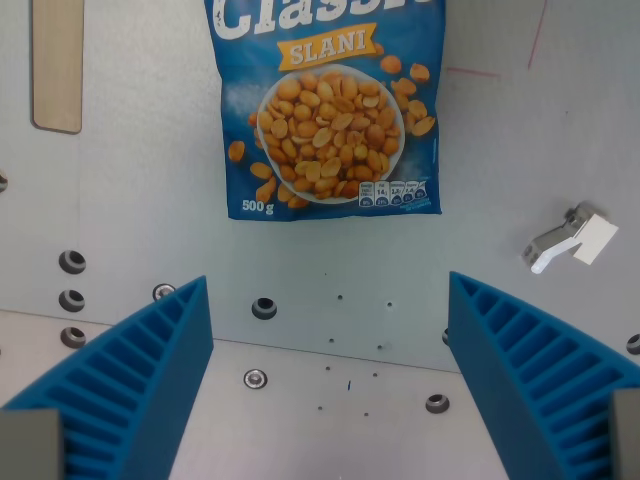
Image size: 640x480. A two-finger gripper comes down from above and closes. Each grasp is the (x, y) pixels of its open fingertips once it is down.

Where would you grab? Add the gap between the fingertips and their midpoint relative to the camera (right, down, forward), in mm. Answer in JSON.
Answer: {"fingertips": [[546, 218], [588, 270]], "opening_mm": 52, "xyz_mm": [167, -6, 414]}

